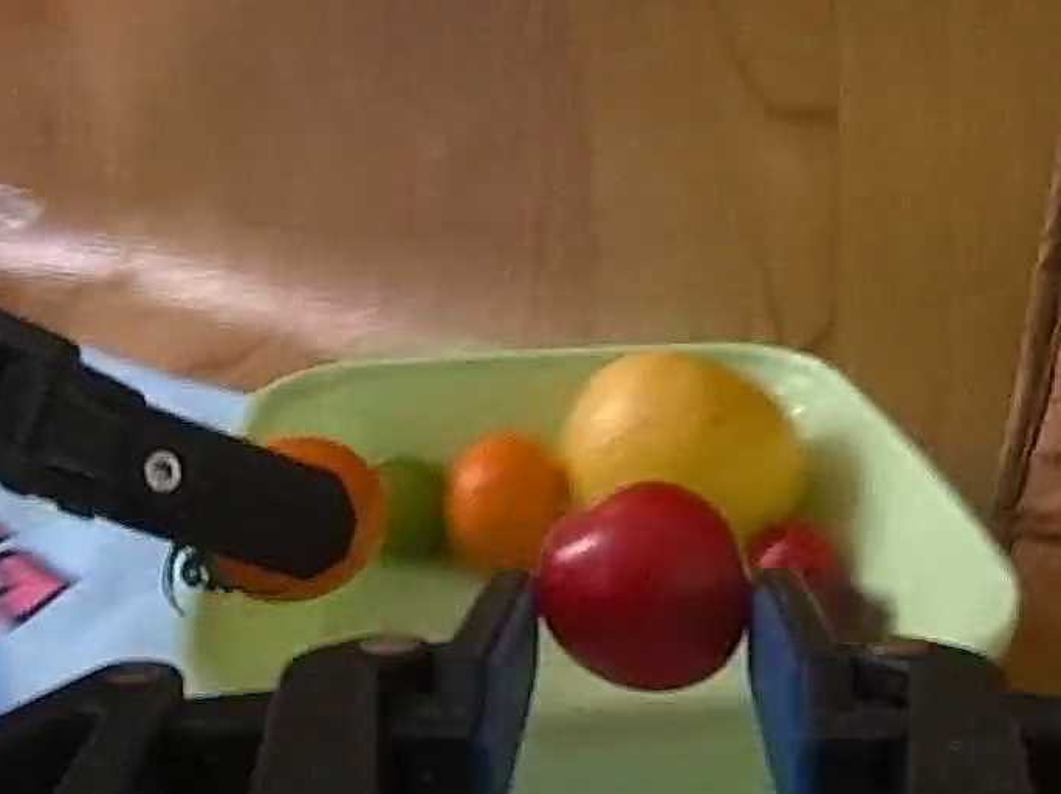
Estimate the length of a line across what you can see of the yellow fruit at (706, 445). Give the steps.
Real size: about 6.7 cm
Opposite edges: (567, 416), (811, 468)
Size in pixels = sqrt((811 - 567)^2 + (468 - 416)^2) = 249 px
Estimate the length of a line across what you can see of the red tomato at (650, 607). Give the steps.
Real size: about 2.6 cm
Opposite edges: (613, 494), (678, 690)
Size in pixels = sqrt((678 - 613)^2 + (690 - 494)^2) = 206 px
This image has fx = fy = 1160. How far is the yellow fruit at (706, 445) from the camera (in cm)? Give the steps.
Distance = focal length * real size / size in pixels = 1160 * 6.7 / 249 = 31.2 cm
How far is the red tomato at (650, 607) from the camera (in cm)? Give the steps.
Distance = focal length * real size / size in pixels = 1160 * 2.6 / 206 = 14.6 cm
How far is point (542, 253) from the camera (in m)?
0.42
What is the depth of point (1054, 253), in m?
0.33
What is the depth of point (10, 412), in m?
0.12
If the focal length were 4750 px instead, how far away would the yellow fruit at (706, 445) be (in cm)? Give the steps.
Distance = focal length * real size / size in pixels = 4750 * 6.7 / 249 = 127.8 cm
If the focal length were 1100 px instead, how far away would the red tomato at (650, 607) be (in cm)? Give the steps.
Distance = focal length * real size / size in pixels = 1100 * 2.6 / 206 = 13.9 cm
